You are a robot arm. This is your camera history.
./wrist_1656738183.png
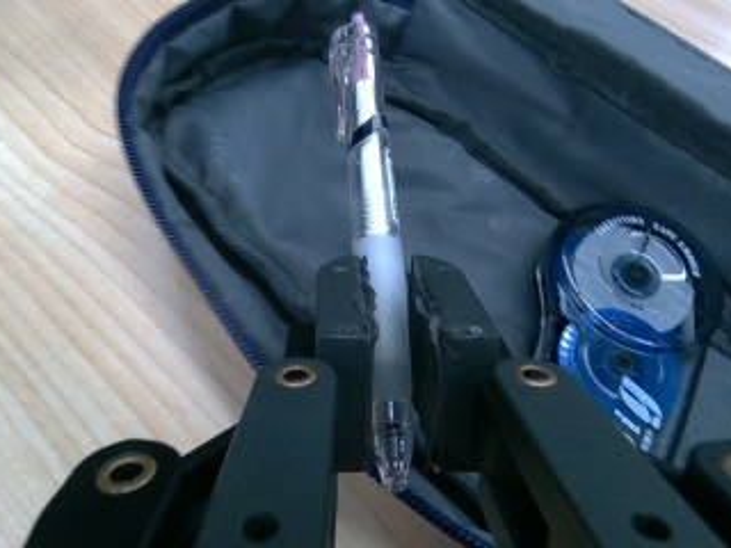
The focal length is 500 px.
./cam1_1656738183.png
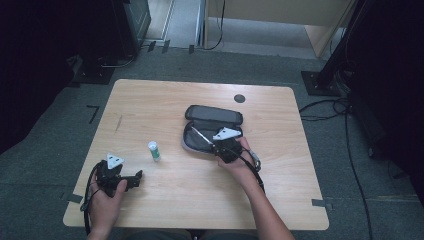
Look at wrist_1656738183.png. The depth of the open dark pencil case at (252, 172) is 15.6 cm.
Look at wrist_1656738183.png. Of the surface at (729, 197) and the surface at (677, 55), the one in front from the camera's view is the surface at (729, 197).
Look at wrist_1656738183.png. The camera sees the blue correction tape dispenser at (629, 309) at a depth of 13.7 cm.
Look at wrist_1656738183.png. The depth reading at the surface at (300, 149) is 16.7 cm.
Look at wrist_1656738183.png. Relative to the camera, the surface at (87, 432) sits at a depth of 13.0 cm.
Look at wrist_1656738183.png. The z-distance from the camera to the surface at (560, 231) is 14.9 cm.
